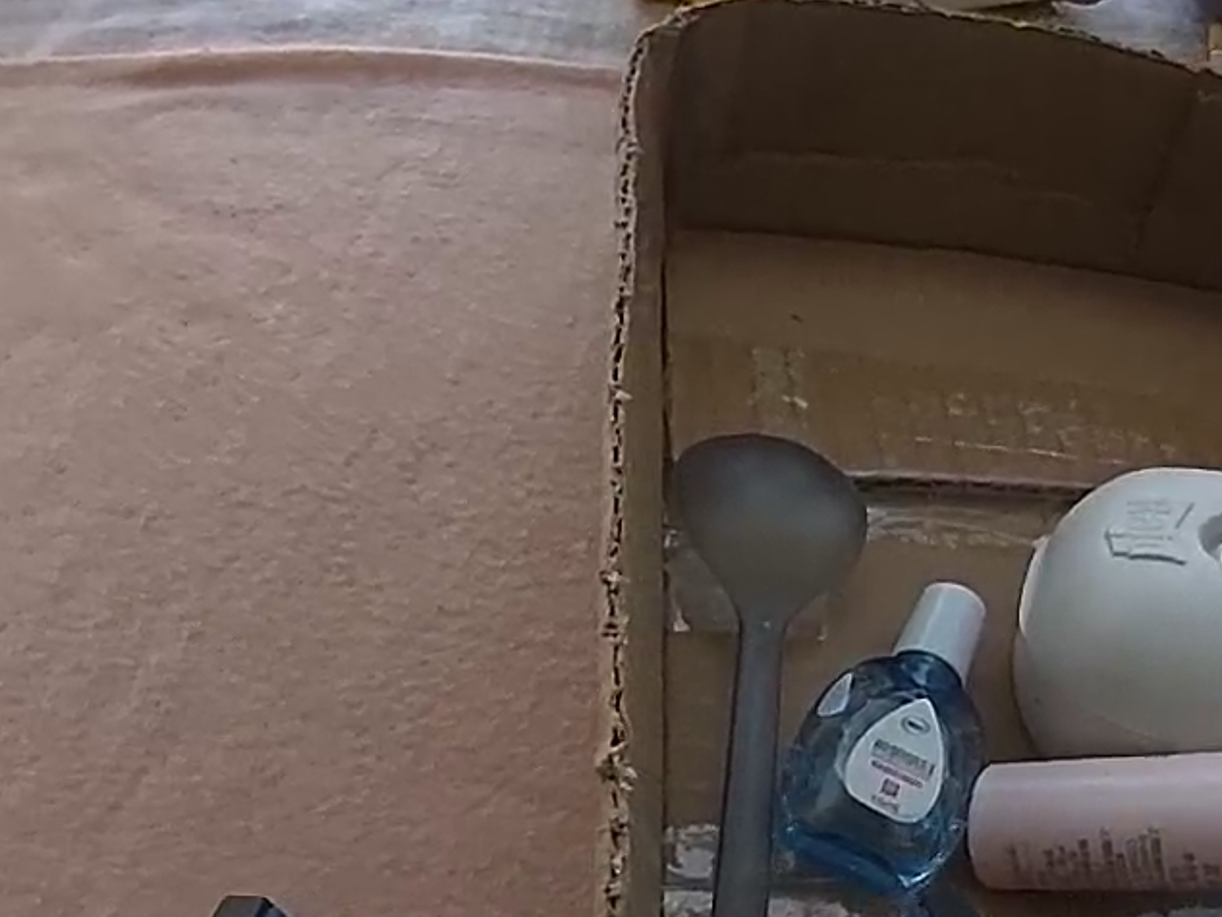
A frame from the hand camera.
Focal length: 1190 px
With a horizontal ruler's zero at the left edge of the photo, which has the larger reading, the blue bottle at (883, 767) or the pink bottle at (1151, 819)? The pink bottle
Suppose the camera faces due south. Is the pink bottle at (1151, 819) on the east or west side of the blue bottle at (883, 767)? West
